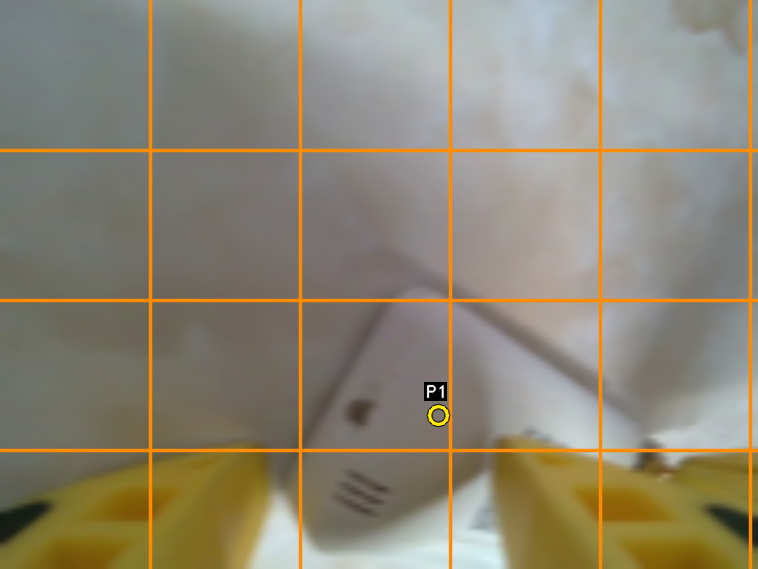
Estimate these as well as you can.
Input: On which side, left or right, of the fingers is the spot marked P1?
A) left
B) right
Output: B
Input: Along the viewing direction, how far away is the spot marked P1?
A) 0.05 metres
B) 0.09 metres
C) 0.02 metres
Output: B
